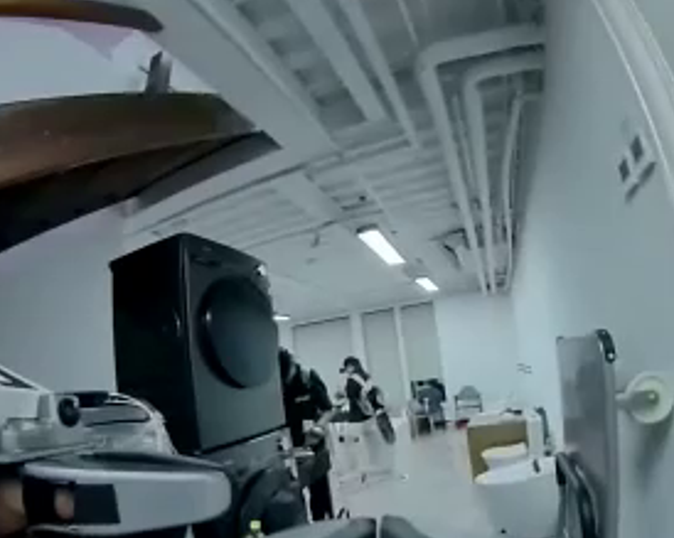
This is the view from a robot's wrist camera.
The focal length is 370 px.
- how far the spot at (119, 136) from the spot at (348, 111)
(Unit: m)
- 1.31 meters
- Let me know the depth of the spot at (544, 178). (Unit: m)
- 1.86 meters
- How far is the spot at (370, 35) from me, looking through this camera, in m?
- 1.33 meters
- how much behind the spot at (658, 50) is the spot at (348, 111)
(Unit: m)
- 1.54 meters
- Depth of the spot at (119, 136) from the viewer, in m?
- 1.09 meters
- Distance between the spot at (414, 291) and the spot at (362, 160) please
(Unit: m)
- 2.36 meters
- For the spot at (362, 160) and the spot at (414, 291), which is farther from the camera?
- the spot at (414, 291)
